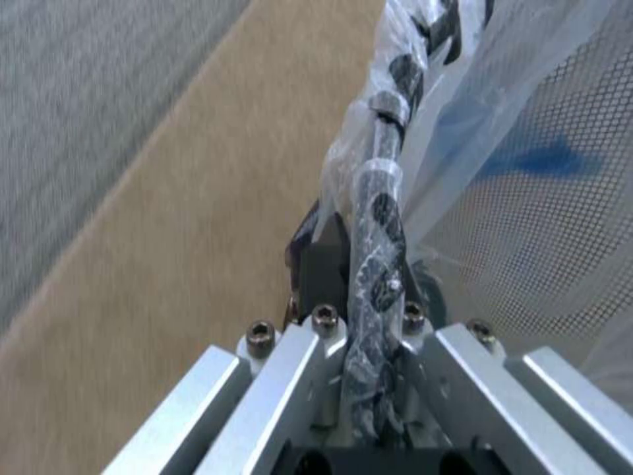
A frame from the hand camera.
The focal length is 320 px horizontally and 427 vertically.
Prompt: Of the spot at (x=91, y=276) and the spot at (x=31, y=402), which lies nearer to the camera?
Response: The spot at (x=31, y=402).

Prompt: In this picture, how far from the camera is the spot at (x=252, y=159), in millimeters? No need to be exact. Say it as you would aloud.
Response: Five hundred fourteen millimetres.

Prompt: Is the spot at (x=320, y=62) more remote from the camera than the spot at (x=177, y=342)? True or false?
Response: True.

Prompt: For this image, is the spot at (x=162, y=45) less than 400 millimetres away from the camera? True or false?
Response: False.

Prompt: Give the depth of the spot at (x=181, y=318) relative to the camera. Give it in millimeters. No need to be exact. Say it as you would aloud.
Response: Four hundred twelve millimetres.

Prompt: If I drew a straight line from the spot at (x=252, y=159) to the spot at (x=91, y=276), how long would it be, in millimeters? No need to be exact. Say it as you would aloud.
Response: Two hundred fifty millimetres.

